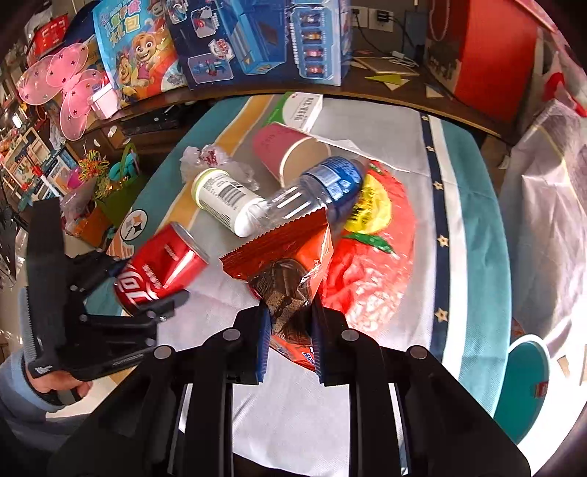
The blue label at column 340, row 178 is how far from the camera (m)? Roughly 0.21 metres.
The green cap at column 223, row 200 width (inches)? The green cap at column 223, row 200: about 2 inches.
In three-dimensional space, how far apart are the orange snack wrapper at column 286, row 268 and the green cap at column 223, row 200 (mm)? 157 millimetres
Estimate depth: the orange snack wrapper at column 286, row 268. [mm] I'd estimate 100 millimetres.
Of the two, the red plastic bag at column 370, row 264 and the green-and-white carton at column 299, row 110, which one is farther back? I'd go with the green-and-white carton.
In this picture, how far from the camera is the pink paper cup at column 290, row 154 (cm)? It's 22 centimetres away.
